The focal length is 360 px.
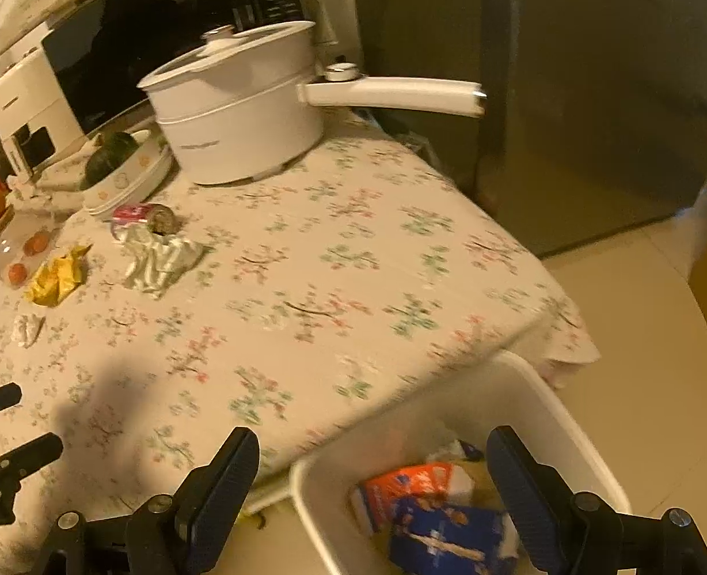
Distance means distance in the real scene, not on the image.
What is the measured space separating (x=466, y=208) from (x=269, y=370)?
0.781 feet

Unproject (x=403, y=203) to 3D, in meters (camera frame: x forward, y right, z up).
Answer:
(0.355, 0.050, 0.086)

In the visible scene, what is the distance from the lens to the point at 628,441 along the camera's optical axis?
0.414 m

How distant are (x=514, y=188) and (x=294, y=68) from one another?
0.349 metres

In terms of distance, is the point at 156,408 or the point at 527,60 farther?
the point at 527,60

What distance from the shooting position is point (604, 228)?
635 mm

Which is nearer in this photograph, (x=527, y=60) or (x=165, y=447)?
(x=165, y=447)

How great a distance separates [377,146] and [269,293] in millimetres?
258

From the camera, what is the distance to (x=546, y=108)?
0.384 metres

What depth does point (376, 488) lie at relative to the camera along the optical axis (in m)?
0.376

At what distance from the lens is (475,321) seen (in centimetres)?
25.0

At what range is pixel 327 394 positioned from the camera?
232 mm

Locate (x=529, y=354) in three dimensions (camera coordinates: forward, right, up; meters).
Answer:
(0.280, 0.154, -0.055)

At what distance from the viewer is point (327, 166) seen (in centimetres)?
42.7

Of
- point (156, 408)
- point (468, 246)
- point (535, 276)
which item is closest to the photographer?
point (156, 408)

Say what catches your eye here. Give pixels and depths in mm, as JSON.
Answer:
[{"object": "blue packet", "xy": [452, 552], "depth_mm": 262}, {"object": "white bin", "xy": [561, 411], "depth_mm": 241}, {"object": "orange-and-white packet", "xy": [405, 488], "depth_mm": 386}]

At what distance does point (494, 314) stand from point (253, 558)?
490 millimetres

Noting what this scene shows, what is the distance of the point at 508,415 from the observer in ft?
1.009
